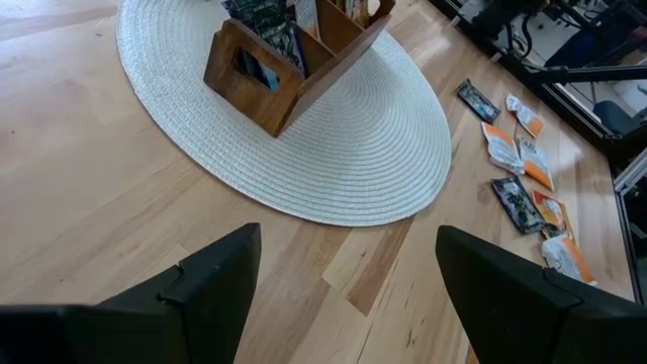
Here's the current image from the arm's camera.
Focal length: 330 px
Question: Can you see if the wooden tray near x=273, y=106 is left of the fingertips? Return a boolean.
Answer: True

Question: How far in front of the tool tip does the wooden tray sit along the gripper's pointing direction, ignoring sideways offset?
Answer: 175 millimetres

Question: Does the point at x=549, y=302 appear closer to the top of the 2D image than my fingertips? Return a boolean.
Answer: False

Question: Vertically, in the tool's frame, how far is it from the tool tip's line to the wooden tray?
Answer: Up 25 millimetres

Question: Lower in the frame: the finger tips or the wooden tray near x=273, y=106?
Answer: The finger tips

